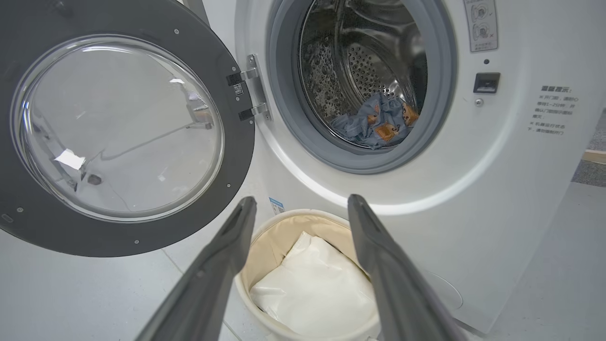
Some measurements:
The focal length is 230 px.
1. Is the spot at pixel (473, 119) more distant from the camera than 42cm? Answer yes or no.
no
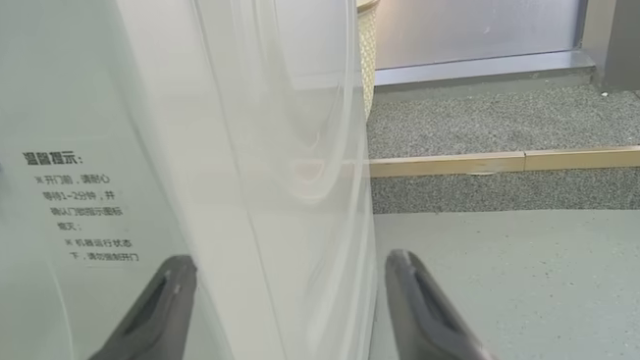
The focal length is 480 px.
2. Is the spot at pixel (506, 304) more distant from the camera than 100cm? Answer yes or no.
no
